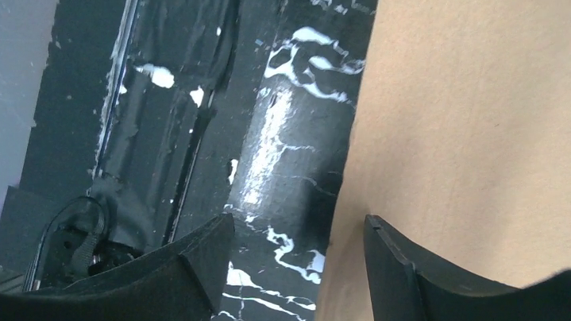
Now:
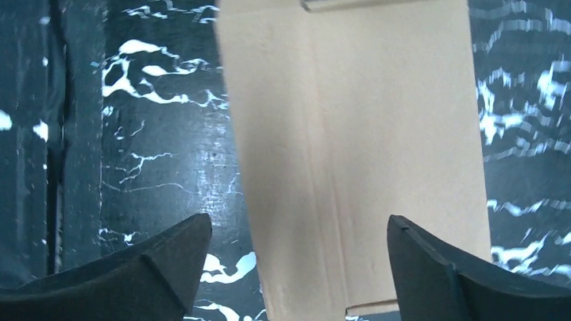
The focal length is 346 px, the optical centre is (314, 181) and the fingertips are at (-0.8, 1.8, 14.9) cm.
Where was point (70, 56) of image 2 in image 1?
[238, 30]
